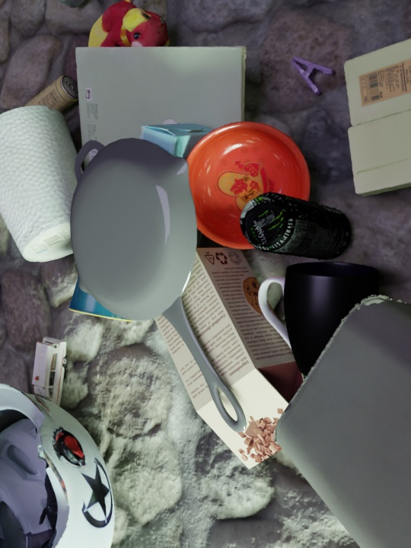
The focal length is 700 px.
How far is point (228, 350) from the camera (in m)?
0.68
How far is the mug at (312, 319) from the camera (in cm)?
66.3
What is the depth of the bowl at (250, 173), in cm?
72.1
